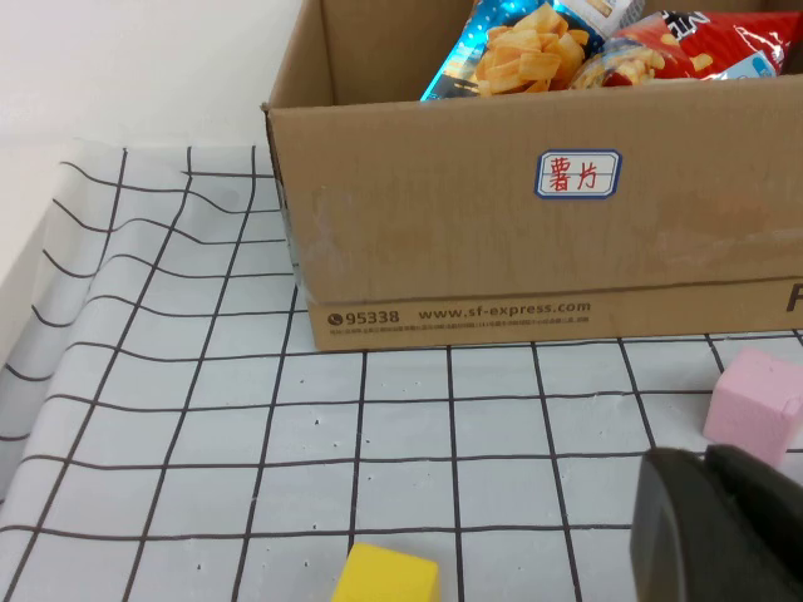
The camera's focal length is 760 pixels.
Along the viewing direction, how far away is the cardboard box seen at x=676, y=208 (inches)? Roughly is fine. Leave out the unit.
14

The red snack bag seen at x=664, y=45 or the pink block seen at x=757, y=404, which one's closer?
pink block

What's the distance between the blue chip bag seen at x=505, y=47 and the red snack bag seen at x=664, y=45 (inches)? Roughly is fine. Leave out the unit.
3

